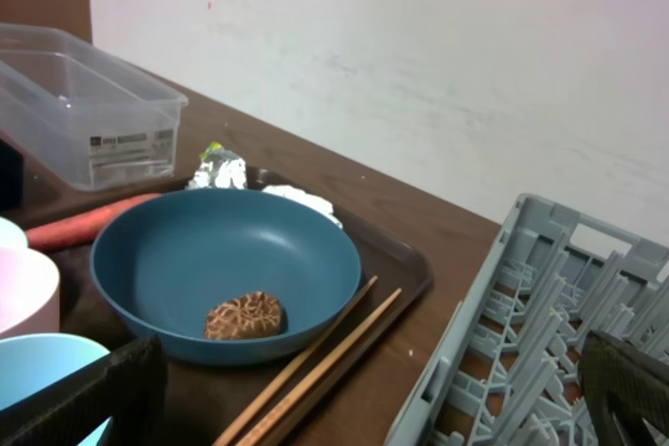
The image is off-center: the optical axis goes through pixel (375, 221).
camera frame is x right, y down, z forward. where is the carrot, in cm?
=> (-25.8, 0.9, 34.2)
